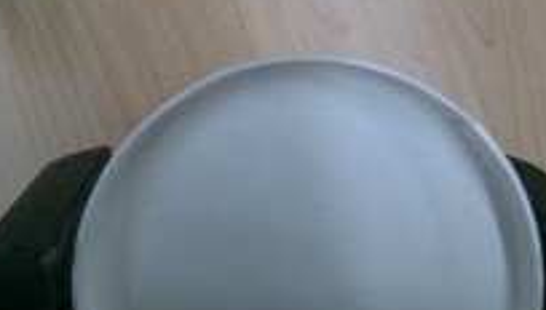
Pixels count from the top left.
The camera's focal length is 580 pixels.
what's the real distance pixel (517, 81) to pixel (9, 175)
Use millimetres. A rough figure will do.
About 232 mm
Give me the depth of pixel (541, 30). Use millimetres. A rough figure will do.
About 265 mm
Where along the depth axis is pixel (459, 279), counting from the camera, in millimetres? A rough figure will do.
About 72 mm
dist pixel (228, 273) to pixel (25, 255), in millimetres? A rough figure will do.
About 24 mm
